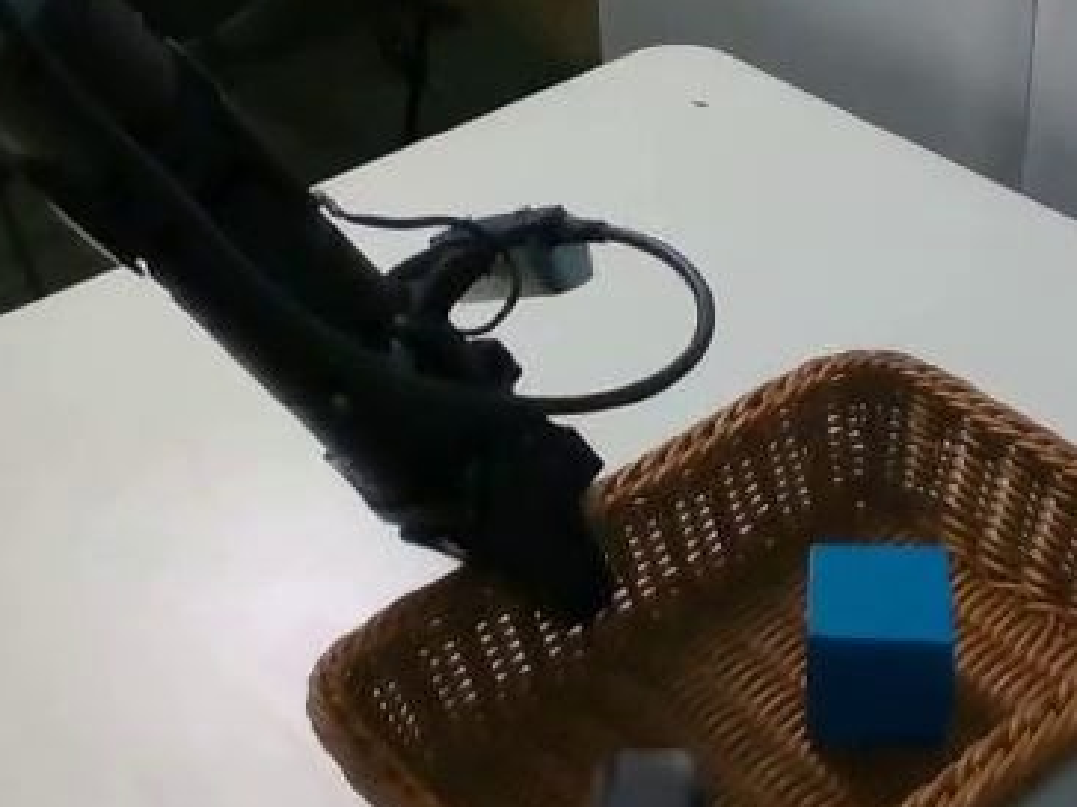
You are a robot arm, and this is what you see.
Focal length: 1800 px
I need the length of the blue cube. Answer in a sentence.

It measures roughly 7.2 centimetres.

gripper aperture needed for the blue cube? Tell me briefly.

Around 5.0 centimetres, I'd say.

